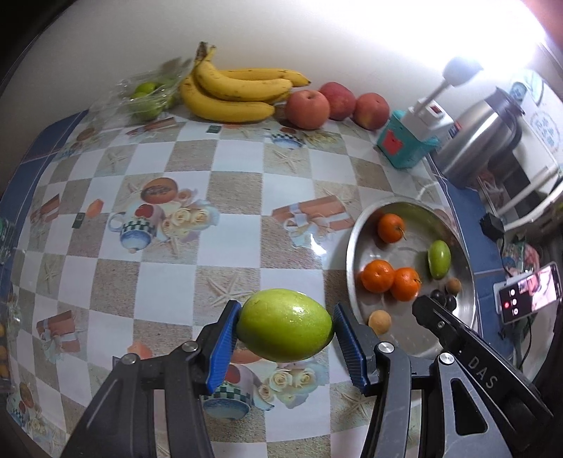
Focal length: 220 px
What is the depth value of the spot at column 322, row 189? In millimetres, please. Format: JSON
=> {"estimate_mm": 271}
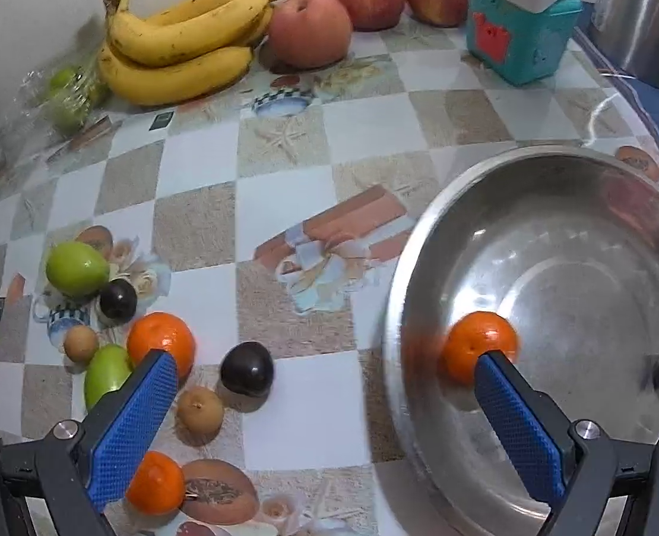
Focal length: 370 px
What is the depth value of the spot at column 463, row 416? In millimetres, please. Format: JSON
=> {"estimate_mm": 166}
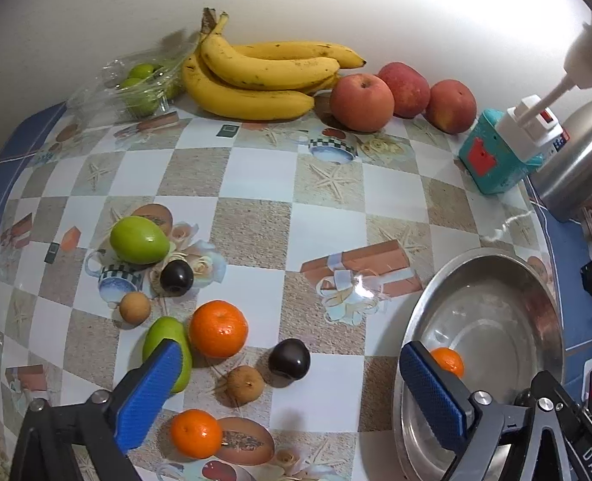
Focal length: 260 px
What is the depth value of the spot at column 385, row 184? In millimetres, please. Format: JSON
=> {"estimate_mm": 247}
